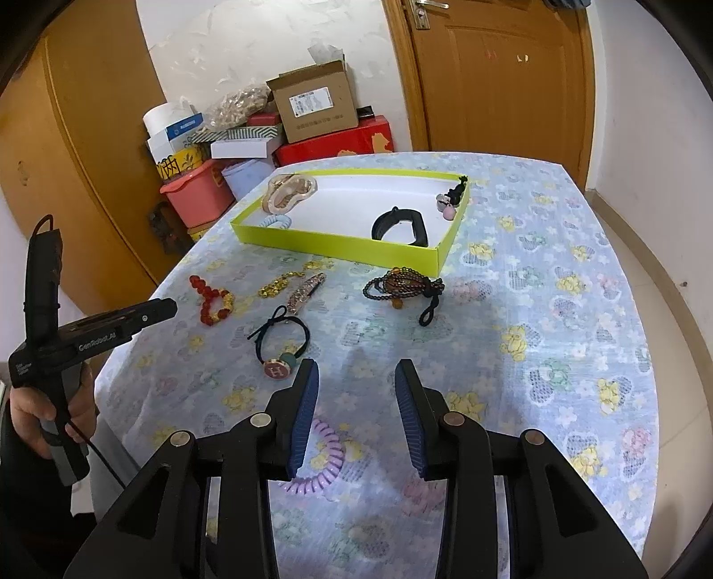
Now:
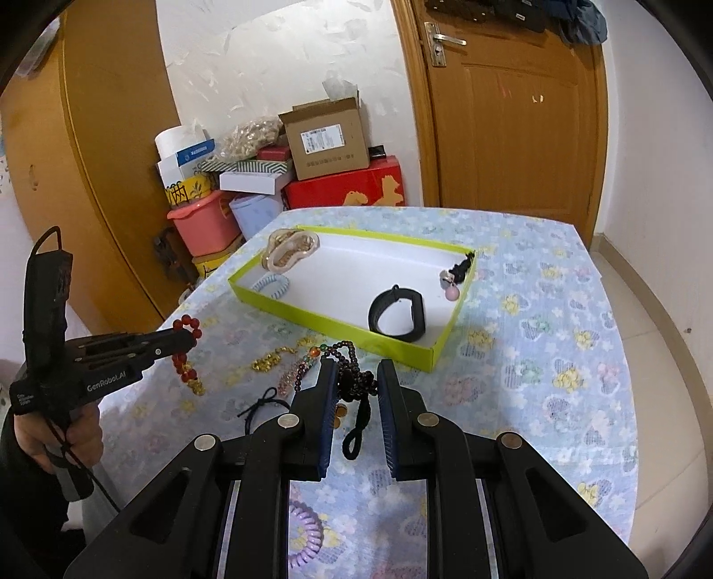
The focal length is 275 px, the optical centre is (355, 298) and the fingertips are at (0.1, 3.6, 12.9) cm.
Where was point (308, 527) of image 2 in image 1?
[328, 441]
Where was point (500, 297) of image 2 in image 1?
[496, 217]
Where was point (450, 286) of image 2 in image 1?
[447, 207]
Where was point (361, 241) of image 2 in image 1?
[358, 178]
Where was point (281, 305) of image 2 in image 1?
[287, 234]
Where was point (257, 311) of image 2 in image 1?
[261, 248]
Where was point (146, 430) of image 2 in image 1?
[153, 376]
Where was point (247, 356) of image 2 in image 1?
[255, 286]
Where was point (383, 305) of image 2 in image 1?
[385, 226]
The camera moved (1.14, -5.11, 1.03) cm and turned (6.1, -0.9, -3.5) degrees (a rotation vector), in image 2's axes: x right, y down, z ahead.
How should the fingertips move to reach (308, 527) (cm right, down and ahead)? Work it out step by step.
In image 1: (328, 441)
Lens distortion: too large to triangulate
Estimated depth ≈ 13.7 cm
Right of the camera ≈ -3.2 cm
Down from the camera ≈ 15.8 cm
Offset = (right, down, depth) - fingertips = (-3.2, 15.8, 13.7) - (0.1, 3.6, 12.9) = (-3.3, 12.2, 0.8) cm
If I closed now, would that point be between the fingertips? no
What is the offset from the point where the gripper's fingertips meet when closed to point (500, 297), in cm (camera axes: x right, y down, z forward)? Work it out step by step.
In image 1: (496, 217)
Lens distortion: too large to triangulate
Estimated depth ≈ 26.7 cm
Right of the camera ≈ 15.7 cm
Down from the camera ≈ -0.1 cm
Offset = (right, down, depth) - fingertips = (15.7, -0.1, 26.7) - (0.1, 3.6, 12.9) = (15.6, -3.7, 13.8) cm
If I closed now, would that point be between the fingertips? no
